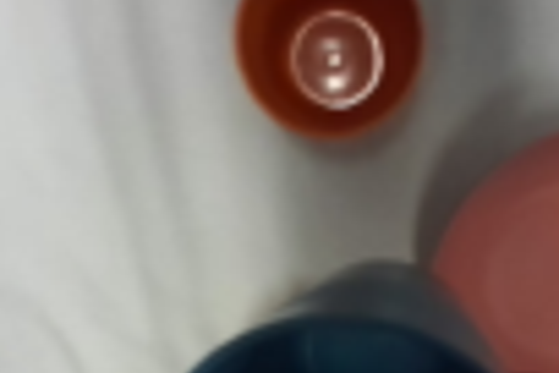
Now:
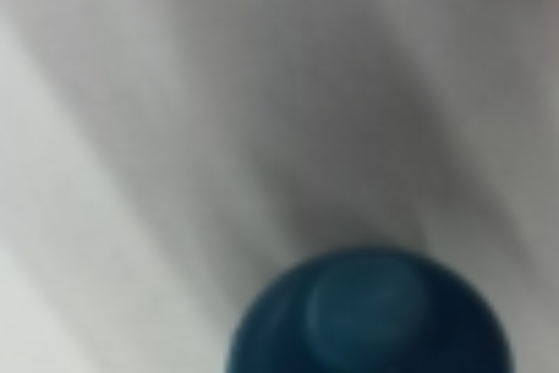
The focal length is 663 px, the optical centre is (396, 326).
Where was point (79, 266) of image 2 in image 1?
out of view
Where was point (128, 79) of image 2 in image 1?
out of view
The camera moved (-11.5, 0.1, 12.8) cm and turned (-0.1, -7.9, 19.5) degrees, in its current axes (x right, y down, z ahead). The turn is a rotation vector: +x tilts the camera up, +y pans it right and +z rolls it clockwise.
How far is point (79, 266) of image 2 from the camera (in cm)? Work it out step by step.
In image 1: out of view, so can't triangulate
Depth by eye ~ 26.0 cm
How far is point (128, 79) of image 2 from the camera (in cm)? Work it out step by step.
In image 1: out of view, so can't triangulate
Depth by eye ~ 24.0 cm
